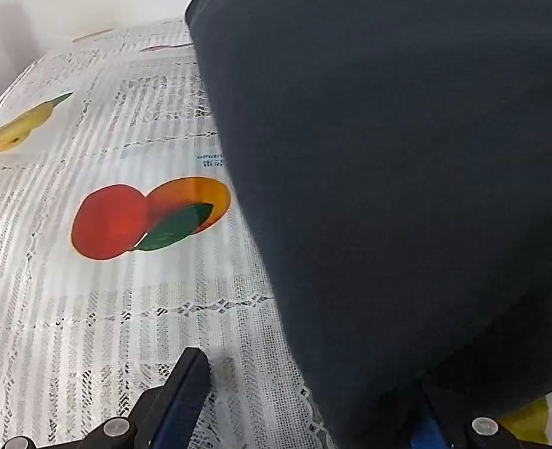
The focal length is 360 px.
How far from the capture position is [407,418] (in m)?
0.085

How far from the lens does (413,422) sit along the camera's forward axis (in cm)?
8.4

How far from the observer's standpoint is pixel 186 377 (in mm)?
94

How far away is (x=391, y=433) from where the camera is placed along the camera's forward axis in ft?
0.279

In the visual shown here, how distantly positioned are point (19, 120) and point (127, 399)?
256 millimetres

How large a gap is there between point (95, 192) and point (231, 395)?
135mm

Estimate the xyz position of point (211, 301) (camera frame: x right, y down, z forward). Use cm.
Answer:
(-2.6, 3.0, 13.9)

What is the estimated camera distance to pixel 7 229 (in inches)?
6.46

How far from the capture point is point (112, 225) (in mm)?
167

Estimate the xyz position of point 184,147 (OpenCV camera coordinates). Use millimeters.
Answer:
(-55, -47, 211)

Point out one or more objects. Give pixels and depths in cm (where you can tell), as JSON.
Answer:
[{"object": "dark sweater", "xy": [451, 161]}, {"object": "bench", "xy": [68, 326], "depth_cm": 12.8}]

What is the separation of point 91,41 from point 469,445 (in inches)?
19.35

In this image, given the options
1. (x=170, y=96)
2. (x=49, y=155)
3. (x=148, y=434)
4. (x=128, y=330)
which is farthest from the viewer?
(x=170, y=96)

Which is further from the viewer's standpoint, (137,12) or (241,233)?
(137,12)

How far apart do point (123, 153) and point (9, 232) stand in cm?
8.5

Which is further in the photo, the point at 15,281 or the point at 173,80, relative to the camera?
the point at 173,80

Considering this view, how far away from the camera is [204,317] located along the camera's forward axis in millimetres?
134

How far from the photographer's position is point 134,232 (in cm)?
16.4
